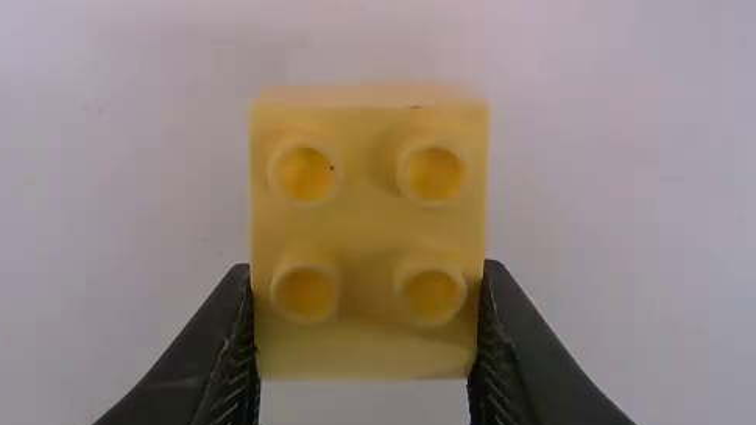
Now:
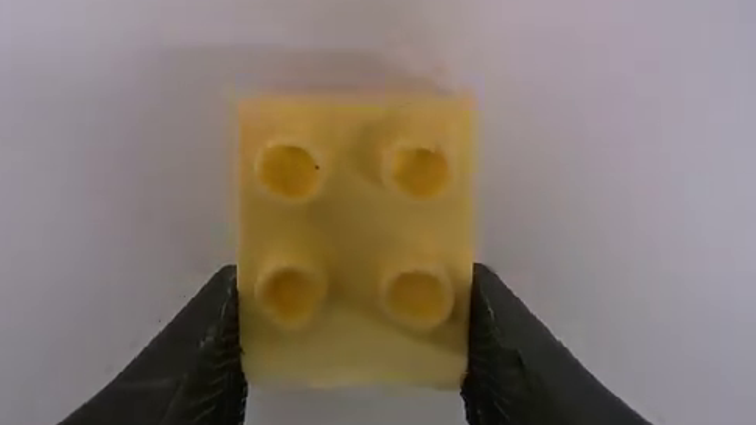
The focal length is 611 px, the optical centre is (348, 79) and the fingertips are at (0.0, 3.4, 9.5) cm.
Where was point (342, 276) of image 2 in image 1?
[356, 274]
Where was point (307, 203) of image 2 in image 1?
[322, 204]
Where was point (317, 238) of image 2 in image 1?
[332, 238]
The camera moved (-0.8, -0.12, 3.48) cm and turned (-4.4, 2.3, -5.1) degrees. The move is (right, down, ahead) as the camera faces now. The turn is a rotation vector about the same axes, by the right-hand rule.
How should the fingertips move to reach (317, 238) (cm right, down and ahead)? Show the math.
In image 1: (332, 238)
Lens distortion: small
Without the rotation = (332, 238) rotated by (4.4, -2.3, 5.1) degrees = (296, 186)
Disparity in y = 186 − 238 = -52 px
Pixels from centre = 186 − 79 = 107 px
Depth = (focal length × move down − pixels from centre × move ahead) / disparity = (611 × (-0.12) − 107 × 3.48) / (-52) = (-73.32 − 372.36) / (-52) = -445.68 / (-52) = 8.6 cm
Right of the camera = (x − centre x) × depth / focal length = (317 − 348) × 8.6 / 611 = -0.4 cm
Down from the camera = (y − centre y) × depth / focal length = (238 − 79) × 8.6 / 611 = 2.2 cm
From the fingertips = (right, down, depth) − fingertips = (-0.4, 2.2, 8.6) − (0.0, 3.4, 9.5) = (-0.4, -1.2, -0.9) cm
Would the fingertips close on that exact spot? maybe
